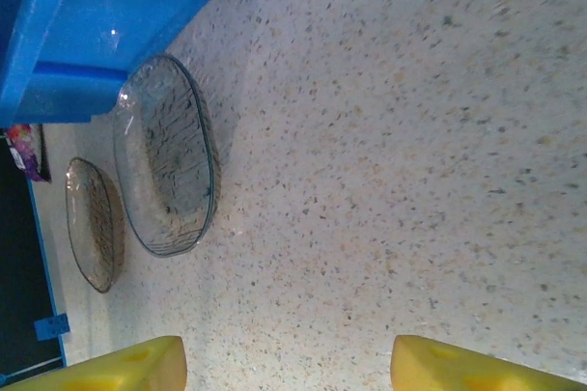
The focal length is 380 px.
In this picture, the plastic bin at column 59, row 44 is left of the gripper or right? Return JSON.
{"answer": "left"}

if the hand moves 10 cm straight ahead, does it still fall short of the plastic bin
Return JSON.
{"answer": true}

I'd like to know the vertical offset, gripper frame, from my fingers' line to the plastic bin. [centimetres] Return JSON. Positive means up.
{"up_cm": 6.4}

